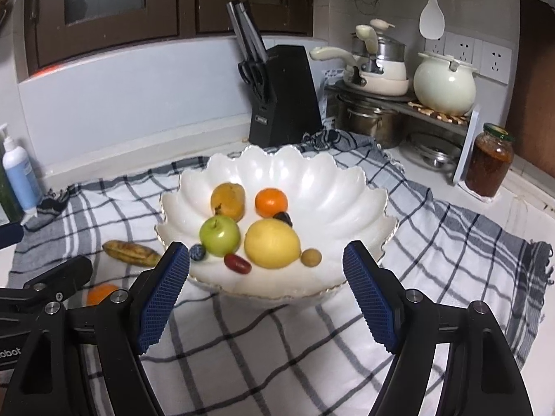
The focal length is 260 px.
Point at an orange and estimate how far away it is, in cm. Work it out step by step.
Position in the image: (270, 200)
Endpoints: (255, 208), (285, 195)
Size in the image = √((285 − 255)² + (208 − 195)²) = 33 px
Real size ≈ 4.5 cm
Depth = focal length × real size / size in the image = 260 × 4.5 / 33 = 35.5 cm
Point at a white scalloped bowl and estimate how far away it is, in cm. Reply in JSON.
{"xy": [331, 209], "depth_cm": 36.5}
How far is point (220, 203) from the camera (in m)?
0.332
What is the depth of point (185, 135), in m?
0.538
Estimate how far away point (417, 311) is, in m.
0.063
